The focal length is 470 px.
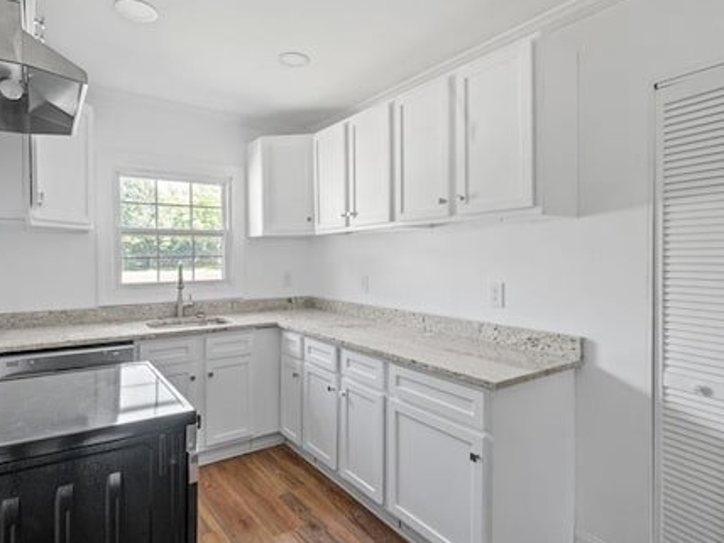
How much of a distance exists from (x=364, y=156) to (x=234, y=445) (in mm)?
2066

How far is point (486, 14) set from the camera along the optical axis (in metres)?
2.11

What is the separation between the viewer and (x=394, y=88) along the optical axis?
3030mm

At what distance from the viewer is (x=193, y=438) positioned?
1.39 meters

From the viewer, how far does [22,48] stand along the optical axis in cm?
117

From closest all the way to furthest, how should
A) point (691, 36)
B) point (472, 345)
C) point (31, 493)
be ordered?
point (31, 493), point (691, 36), point (472, 345)

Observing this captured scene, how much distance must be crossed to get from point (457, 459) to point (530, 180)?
117cm

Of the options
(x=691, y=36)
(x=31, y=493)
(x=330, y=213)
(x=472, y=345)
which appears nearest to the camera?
(x=31, y=493)

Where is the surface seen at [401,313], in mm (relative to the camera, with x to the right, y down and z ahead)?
(261, 274, 3094)

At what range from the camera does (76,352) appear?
8.24 feet

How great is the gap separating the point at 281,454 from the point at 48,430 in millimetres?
2161

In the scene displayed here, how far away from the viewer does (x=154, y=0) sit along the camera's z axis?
198 centimetres

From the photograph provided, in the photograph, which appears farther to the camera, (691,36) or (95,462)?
(691,36)

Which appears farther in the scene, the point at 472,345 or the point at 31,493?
the point at 472,345

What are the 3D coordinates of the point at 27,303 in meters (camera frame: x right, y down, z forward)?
(-2.08, 0.20, 2.91)

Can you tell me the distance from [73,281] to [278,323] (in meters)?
1.36

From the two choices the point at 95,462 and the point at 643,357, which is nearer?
the point at 95,462

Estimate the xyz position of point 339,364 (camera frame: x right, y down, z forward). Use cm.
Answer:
(-13, 52, 264)

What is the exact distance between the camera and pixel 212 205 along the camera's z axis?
364cm

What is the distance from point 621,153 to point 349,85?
1.75m

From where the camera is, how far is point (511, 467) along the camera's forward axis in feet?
6.10

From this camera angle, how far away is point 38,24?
5.54 feet

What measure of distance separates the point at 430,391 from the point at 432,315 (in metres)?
0.86
